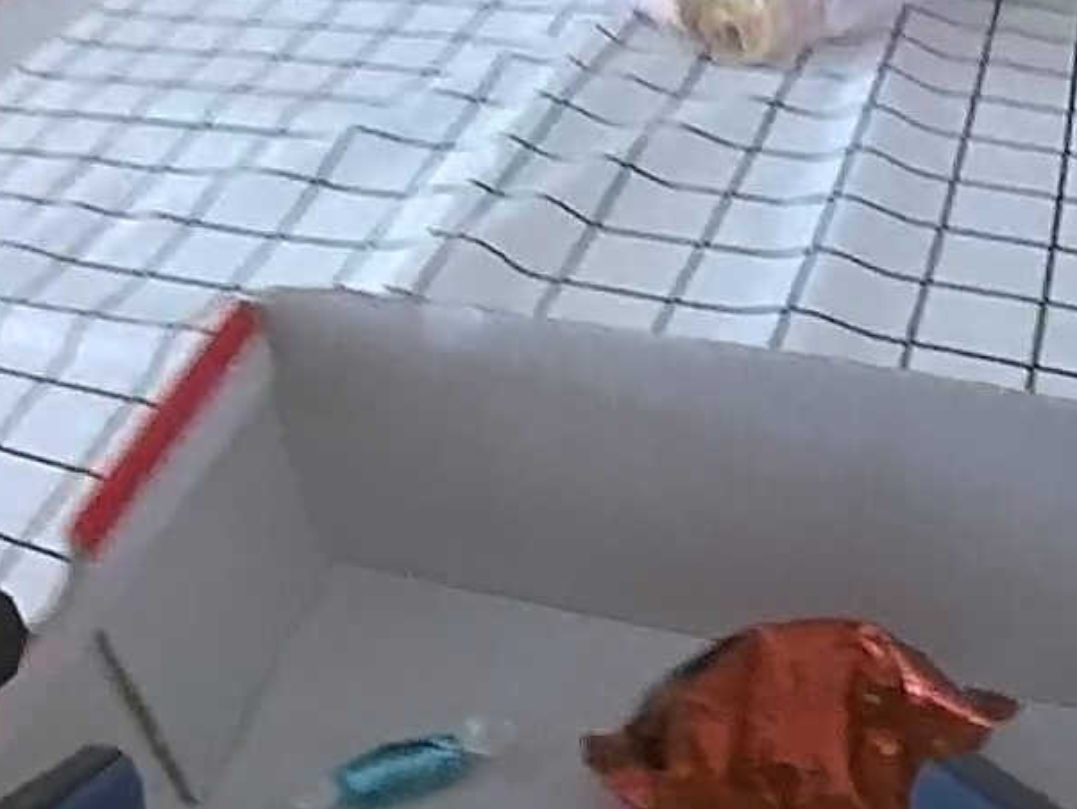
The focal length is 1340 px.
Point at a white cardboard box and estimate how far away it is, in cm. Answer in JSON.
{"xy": [743, 525], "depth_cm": 35.3}
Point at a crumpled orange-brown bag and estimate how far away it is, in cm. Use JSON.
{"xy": [782, 740], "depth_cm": 29.6}
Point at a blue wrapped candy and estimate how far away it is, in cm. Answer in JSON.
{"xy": [401, 766], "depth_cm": 35.9}
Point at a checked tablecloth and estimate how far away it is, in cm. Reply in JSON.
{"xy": [562, 129], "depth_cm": 59.4}
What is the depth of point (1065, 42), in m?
0.630
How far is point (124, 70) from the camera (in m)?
0.711
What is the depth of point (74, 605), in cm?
30.1
